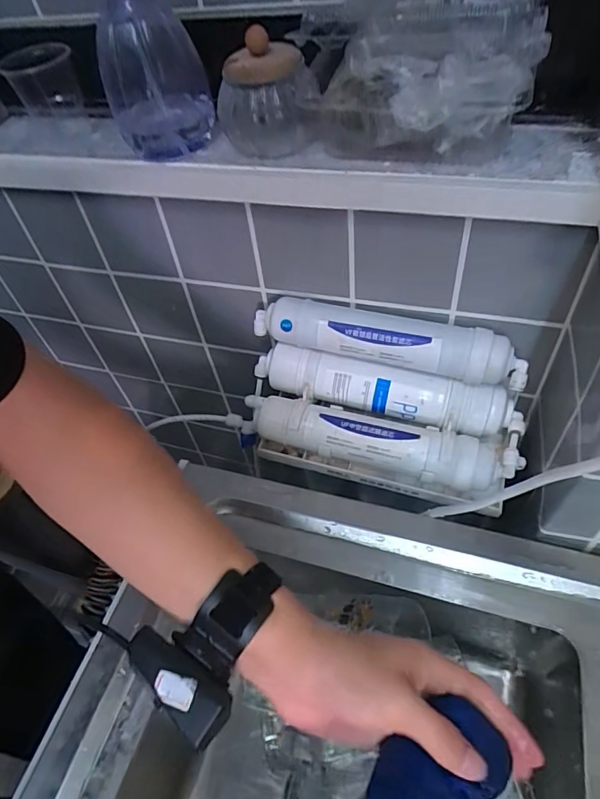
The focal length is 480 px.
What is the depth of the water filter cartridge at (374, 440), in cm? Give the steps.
Edge pixels: (252, 421), (505, 476)
Actual size ≈ 25.8 cm
Size in the image = sqrt((505 - 252)^2 + (476 - 421)^2) = 259 px
Distance from the camera = focal length * actual size / size in the image = 480 * 25.8 / 259 = 47.8 cm
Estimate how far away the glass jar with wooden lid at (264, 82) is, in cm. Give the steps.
Edge pixels: (260, 24), (260, 159)
Actual size ≈ 11.1 cm
Size in the image = 159 - 24 = 135 px
Distance from the camera = focal length * actual size / size in the image = 480 * 11.1 / 135 = 39.5 cm
